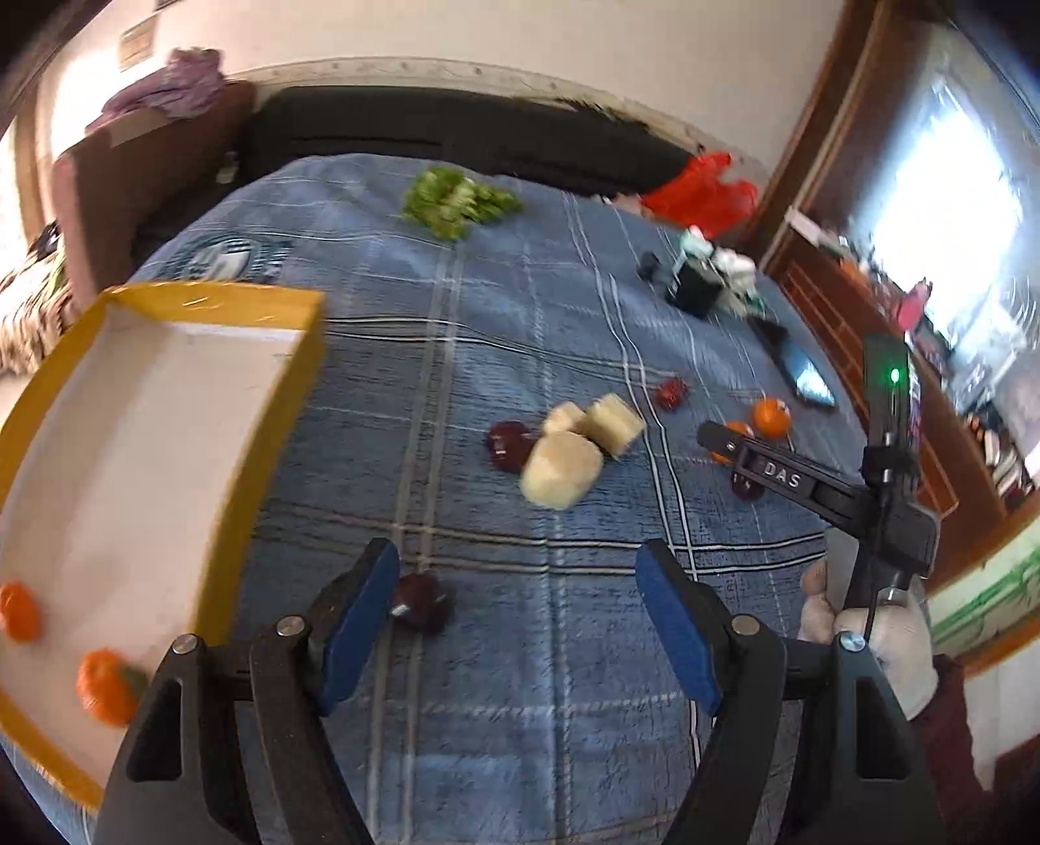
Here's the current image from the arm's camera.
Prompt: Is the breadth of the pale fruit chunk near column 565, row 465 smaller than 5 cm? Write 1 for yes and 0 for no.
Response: 1

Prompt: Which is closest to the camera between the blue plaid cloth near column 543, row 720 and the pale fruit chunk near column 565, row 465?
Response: the blue plaid cloth

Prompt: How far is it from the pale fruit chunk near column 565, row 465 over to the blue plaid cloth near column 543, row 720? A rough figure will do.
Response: 13 cm

